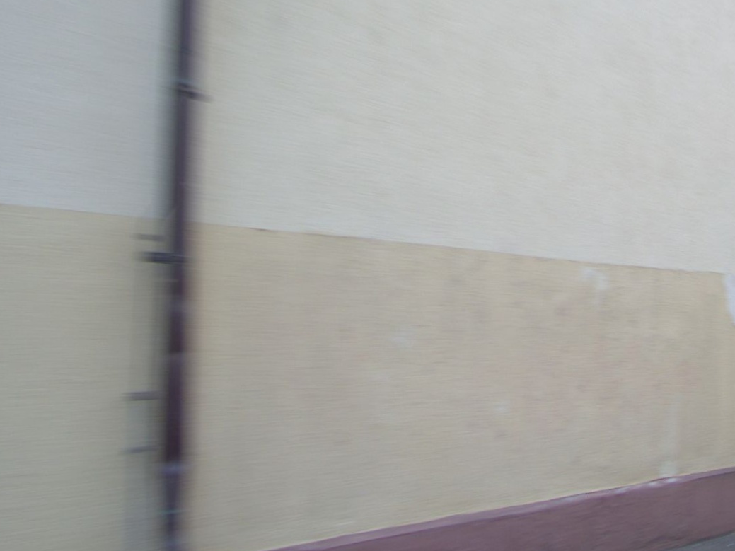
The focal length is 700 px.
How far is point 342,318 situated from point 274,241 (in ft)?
1.47

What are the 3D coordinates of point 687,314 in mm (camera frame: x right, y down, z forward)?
(2055, 237, 4304)

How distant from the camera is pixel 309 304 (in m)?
3.13

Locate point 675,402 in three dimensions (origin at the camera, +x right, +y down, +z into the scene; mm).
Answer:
(1959, 776, 4239)

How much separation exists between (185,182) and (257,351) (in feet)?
2.36

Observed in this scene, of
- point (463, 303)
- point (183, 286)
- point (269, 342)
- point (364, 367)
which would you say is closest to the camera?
point (183, 286)

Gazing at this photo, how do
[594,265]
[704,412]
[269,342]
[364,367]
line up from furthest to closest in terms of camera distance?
1. [704,412]
2. [594,265]
3. [364,367]
4. [269,342]

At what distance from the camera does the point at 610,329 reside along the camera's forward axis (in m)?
3.98

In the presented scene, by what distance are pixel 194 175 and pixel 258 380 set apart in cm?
83

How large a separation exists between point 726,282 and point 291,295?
3085 mm

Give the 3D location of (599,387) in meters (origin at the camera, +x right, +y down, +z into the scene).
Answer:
(1.34, 0.63, 3.92)

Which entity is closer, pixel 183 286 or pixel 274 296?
pixel 183 286

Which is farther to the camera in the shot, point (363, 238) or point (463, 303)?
point (463, 303)

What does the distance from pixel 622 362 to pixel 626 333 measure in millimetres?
172

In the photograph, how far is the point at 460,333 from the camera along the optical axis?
349cm

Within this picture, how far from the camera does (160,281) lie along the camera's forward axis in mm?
2775

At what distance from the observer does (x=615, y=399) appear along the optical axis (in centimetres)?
398

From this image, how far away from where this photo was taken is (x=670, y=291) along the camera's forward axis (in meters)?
4.25

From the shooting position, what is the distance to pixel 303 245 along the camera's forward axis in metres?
3.11

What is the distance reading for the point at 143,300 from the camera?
110 inches

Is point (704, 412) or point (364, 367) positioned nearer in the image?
point (364, 367)

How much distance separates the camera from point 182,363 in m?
2.76

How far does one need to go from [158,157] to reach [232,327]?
27.2 inches
